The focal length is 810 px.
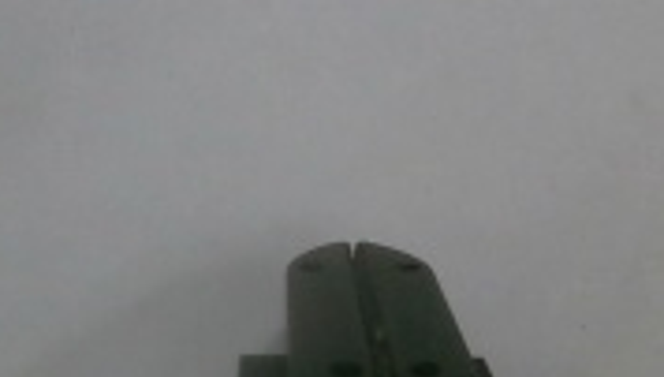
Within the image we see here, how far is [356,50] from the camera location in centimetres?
13.3

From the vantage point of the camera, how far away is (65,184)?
111 millimetres

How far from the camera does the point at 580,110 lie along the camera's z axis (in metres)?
0.141

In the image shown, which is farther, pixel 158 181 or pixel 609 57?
pixel 609 57

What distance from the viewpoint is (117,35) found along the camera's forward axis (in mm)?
123

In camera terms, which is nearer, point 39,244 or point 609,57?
point 39,244

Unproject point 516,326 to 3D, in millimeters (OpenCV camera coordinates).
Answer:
(27, 20, 120)

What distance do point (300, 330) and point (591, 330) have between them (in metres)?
0.059

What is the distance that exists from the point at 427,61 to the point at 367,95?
0.043 feet

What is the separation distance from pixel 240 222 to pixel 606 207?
6.0cm

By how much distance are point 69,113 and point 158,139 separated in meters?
0.013

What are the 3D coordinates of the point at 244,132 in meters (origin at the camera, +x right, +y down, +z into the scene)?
(-0.013, -0.008, 0.122)

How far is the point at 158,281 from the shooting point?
0.109 m

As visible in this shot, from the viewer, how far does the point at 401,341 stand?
0.262ft

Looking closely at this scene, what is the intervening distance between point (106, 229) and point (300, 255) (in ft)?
0.089

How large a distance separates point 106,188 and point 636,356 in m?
0.082

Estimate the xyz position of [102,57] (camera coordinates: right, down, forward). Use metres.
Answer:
(-0.034, -0.019, 0.121)

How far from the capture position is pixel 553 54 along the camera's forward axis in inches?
5.68

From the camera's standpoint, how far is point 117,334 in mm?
104

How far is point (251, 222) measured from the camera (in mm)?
116
